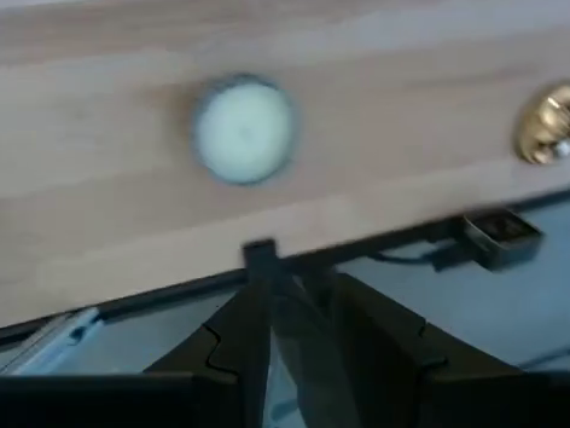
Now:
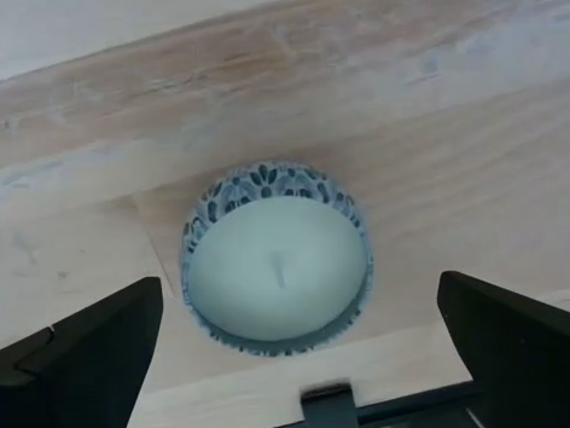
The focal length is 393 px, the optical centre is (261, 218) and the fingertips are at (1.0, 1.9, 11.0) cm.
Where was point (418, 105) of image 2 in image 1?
[323, 54]
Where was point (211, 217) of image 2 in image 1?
[217, 92]
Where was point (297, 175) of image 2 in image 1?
[263, 76]
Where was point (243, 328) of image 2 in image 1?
[222, 169]
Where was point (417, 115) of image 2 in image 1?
[322, 59]
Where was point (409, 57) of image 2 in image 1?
[318, 26]
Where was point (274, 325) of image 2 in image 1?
[239, 171]
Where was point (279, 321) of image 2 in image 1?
[242, 167]
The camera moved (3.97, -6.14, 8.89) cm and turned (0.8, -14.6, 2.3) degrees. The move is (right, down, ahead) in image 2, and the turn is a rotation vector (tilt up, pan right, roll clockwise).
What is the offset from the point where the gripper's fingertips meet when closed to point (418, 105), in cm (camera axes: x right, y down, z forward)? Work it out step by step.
In image 1: (323, 54)
Lens distortion: small
Corrected for the turn = (323, 54) rotated by (-0.8, 14.6, -2.3) degrees = (424, 44)
Disparity in y = 44 - 105 = -61 px
Pixels from centre = 44 - 218 = -174 px
Depth = (focal length * move down - pixels from centre * move ahead) / disparity = (393 * (-6.14) - (-174) * 8.89) / (-61) = (-2413.02 - (-1546.86)) / (-61) = -866.16 / (-61) = 14.2 cm
Right of the camera = (x - centre x) * depth / focal length = (418 - 261) * 14.2 / 393 = 5.7 cm
Down from the camera = (y - centre y) * depth / focal length = (105 - 218) * 14.2 / 393 = -4.1 cm
From the fingertips = (right, down, depth) - fingertips = (5.7, -4.1, 14.2) - (1.0, 1.9, 11.0) = (4.7, -6.0, 3.2) cm
Between the fingers? no
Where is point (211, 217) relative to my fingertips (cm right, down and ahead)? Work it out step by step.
In image 1: (217, 92)
Lens distortion: small
Corrected for the turn = (217, 92) rotated by (-0.8, 14.6, -2.3) degrees = (313, 98)
Disparity in y = 98 - 217 = -119 px
Pixels from centre = 98 - 218 = -120 px
Depth = (focal length * move down - pixels from centre * move ahead) / disparity = (393 * (-6.14) - (-120) * 8.89) / (-119) = (-2413.02 - (-1066.8)) / (-119) = -1346.22 / (-119) = 11.3 cm
Right of the camera = (x - centre x) * depth / focal length = (211 - 261) * 11.3 / 393 = -1.4 cm
Down from the camera = (y - centre y) * depth / focal length = (217 - 218) * 11.3 / 393 = 0.0 cm
From the fingertips = (right, down, depth) - fingertips = (-1.4, 0.0, 11.3) - (1.0, 1.9, 11.0) = (-2.4, -1.9, 0.3) cm
Between the fingers? maybe
